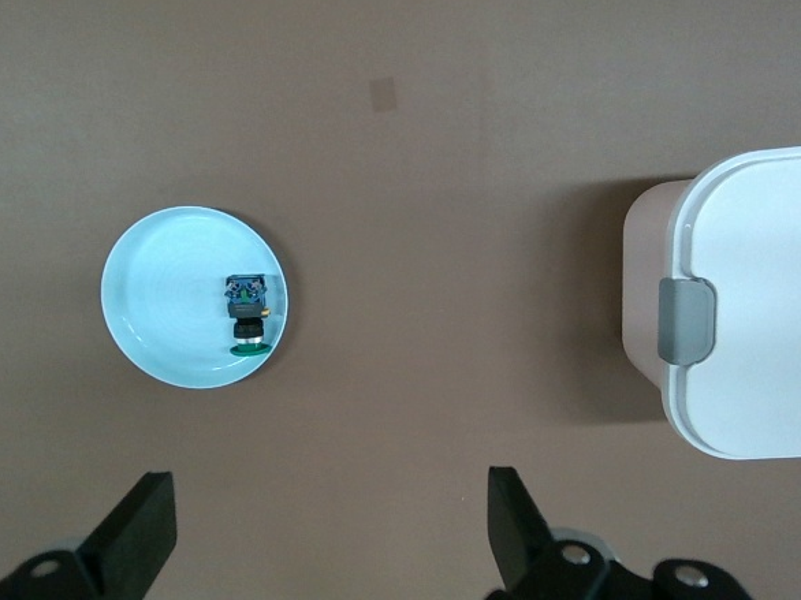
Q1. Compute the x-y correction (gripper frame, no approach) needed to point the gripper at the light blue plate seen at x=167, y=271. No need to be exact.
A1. The in-plane displacement from the gripper axis to the light blue plate seen at x=167, y=271 amounts to 19 centimetres to the left and 4 centimetres up.

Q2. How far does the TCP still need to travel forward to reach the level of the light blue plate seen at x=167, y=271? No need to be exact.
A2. About 37 centimetres along the axis.

